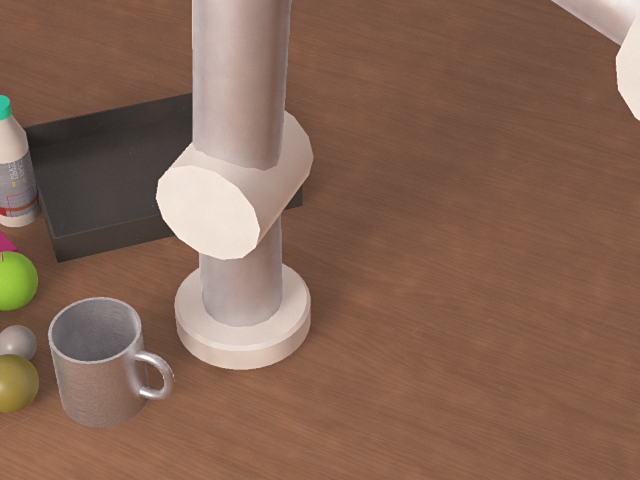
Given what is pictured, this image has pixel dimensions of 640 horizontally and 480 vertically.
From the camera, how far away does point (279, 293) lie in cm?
125.2

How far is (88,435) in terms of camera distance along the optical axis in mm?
1184

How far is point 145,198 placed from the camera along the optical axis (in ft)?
4.73

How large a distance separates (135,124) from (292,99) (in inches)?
8.10

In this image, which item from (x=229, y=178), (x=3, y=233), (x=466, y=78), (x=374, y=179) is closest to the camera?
(x=229, y=178)

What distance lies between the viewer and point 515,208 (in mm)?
1437

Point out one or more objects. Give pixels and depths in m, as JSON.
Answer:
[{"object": "ball", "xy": [17, 382], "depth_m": 1.171}]

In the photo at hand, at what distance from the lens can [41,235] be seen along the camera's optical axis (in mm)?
1397

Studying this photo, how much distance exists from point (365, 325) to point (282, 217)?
0.20 metres

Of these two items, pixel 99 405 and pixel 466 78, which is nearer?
pixel 99 405

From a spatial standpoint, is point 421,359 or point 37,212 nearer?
point 421,359

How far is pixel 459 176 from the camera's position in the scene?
148.0cm

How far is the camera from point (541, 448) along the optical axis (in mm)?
1176

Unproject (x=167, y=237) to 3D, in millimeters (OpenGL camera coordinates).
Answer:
(-173, 3, -1396)

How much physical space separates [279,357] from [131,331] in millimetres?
152

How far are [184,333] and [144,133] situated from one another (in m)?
0.37

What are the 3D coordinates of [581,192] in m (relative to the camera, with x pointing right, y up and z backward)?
(0.310, 0.056, -1.460)

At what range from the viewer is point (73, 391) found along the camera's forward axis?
1164 mm
